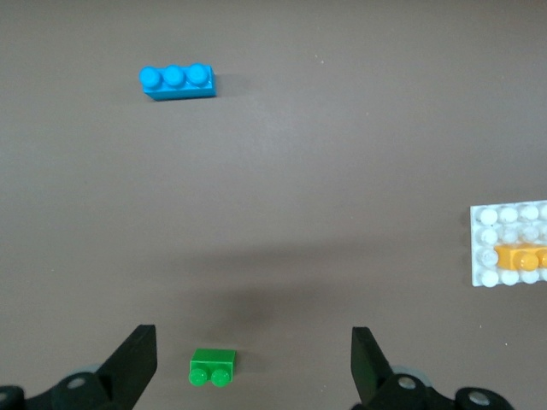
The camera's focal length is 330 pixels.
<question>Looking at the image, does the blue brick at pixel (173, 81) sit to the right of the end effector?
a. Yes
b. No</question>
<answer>b</answer>
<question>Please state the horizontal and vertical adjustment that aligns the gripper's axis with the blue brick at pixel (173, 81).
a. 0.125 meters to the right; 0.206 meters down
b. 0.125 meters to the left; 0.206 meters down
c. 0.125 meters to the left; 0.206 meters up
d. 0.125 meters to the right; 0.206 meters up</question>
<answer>c</answer>
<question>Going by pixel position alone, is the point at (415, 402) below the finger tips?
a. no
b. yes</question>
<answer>b</answer>
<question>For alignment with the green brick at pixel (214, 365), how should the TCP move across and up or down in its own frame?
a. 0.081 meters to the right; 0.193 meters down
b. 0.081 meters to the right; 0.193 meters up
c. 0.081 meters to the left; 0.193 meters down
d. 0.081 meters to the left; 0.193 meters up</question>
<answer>c</answer>
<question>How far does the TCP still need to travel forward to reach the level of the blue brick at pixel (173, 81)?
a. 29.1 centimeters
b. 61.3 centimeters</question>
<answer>a</answer>
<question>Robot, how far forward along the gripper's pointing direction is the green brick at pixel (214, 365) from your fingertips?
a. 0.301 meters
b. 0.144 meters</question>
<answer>a</answer>
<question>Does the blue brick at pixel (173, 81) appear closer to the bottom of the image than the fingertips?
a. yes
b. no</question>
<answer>b</answer>
